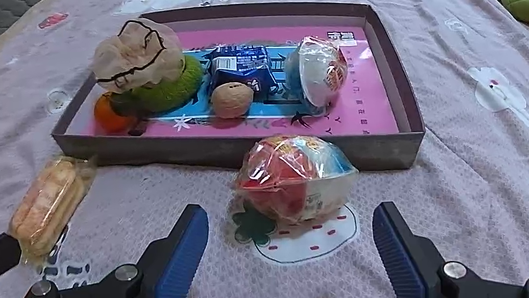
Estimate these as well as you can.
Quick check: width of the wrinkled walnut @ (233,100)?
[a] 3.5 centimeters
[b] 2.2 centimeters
a
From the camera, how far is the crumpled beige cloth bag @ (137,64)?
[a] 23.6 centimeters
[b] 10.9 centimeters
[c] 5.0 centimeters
a
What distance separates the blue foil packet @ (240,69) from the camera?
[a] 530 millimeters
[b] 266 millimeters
b
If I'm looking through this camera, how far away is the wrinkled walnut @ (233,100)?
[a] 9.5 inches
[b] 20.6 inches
a
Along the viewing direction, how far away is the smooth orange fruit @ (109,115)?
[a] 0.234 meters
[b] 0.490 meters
a
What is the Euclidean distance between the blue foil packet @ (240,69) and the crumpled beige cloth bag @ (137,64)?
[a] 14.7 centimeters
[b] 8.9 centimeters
b
